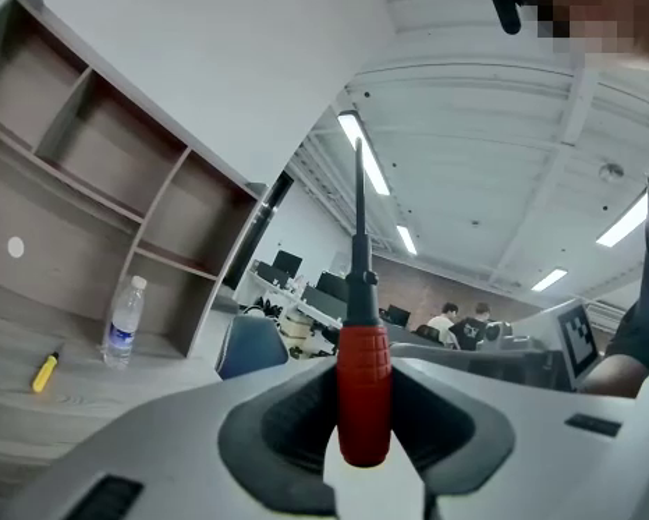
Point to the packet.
I can't answer that: there isn't a packet in the photo.
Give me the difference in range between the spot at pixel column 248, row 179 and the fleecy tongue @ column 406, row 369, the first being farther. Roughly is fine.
I don't see the fleecy tongue anywhere in the frame.
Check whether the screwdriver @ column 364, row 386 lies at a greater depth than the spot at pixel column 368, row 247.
nope
